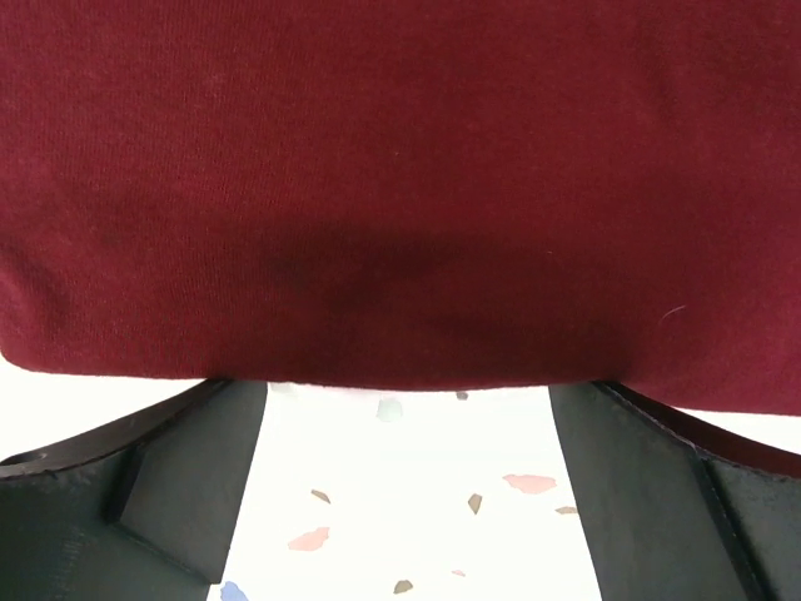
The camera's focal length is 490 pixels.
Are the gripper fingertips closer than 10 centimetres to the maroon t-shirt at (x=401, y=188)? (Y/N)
Y
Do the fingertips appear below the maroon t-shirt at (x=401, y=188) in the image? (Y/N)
Y
